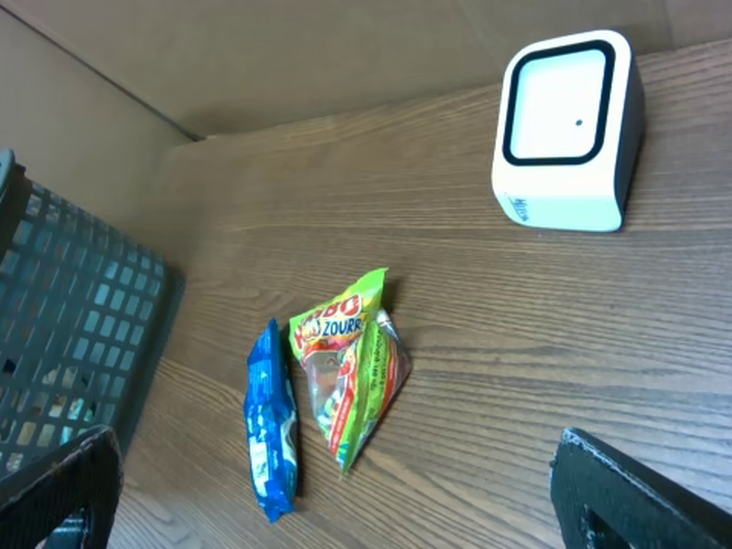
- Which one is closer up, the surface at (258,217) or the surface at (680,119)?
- the surface at (680,119)
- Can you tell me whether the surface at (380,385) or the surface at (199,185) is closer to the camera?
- the surface at (380,385)
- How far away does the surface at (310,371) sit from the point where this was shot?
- 44.4 centimeters
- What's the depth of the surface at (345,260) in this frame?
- 54.3 centimeters
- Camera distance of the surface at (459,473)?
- 38.2 centimeters
